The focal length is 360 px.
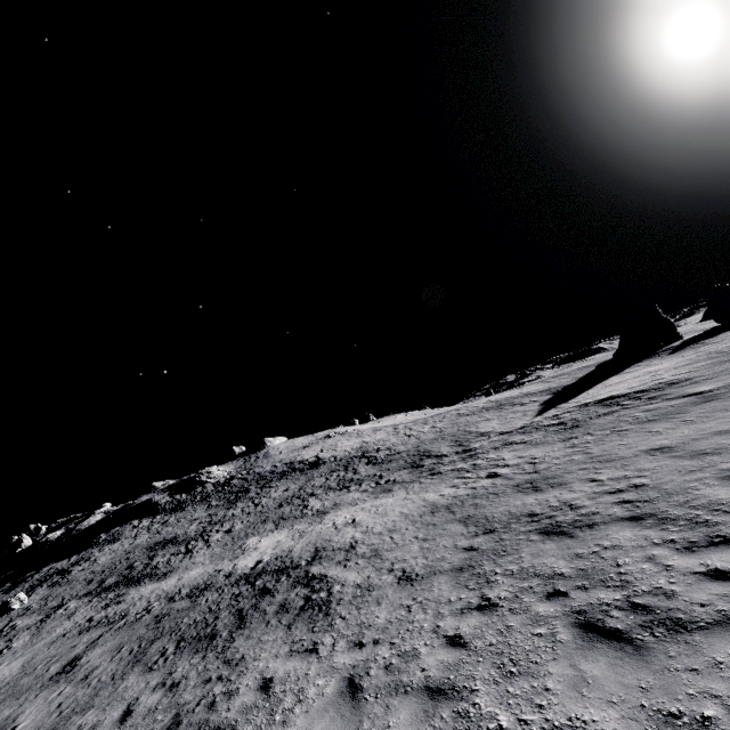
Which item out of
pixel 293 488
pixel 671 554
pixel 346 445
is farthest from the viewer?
pixel 346 445

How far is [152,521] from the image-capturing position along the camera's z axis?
46.4 m

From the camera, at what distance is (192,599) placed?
16.0 meters

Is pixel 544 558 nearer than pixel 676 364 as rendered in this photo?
Yes

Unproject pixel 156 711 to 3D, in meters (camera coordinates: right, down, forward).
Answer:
(-4.68, 7.79, 8.21)

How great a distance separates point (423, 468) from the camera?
1034 inches

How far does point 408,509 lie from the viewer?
1706 cm

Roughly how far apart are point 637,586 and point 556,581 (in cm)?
144

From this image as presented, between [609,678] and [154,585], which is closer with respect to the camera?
[609,678]

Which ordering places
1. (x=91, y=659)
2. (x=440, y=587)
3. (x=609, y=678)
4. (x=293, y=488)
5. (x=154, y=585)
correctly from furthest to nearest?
(x=293, y=488)
(x=154, y=585)
(x=91, y=659)
(x=440, y=587)
(x=609, y=678)

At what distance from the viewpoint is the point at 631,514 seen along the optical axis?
8312mm

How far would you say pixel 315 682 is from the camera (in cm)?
684

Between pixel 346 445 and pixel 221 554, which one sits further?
pixel 346 445

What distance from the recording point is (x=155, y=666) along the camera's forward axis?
10.8 meters

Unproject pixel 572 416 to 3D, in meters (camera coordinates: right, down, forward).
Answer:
(13.33, 3.34, 23.50)

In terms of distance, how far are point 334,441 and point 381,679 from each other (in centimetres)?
5387

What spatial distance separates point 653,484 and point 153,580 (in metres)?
28.2

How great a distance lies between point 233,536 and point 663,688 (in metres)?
28.5

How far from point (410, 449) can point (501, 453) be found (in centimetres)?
1512

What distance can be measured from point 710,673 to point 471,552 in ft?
20.7

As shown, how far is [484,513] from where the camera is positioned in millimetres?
12742

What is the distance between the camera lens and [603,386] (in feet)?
105

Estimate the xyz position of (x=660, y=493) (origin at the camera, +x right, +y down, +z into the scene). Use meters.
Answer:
(7.13, 3.09, 8.80)
